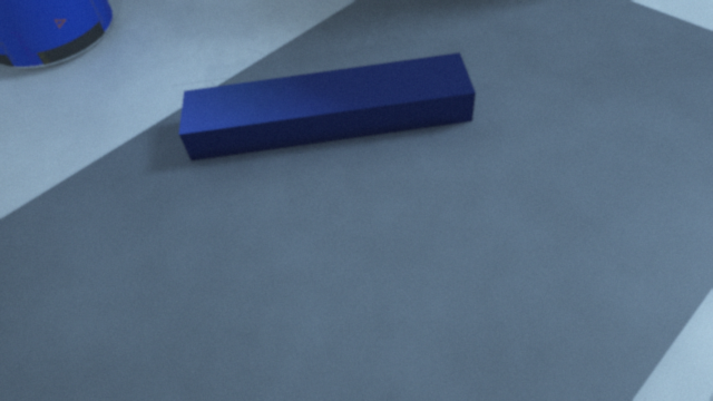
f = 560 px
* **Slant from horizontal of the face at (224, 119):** 0 degrees
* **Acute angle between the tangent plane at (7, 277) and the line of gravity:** 90 degrees
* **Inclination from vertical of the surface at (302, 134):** 0 degrees
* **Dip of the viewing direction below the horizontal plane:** 51 degrees
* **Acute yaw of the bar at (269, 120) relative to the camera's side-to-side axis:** 7 degrees
